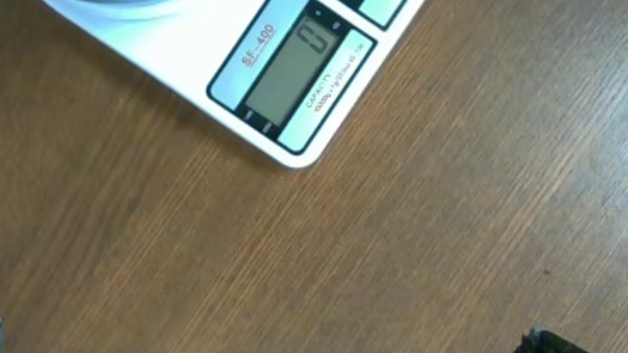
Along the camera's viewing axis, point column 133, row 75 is 282 mm out.
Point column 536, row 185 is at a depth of 283 mm.
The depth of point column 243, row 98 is 263 mm.
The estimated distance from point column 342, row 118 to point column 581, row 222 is 128 mm.
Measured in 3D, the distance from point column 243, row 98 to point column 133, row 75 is 65 mm.
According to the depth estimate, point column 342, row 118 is 269 mm from the camera.
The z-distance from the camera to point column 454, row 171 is 282 mm.
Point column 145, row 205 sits 279 mm from the camera.
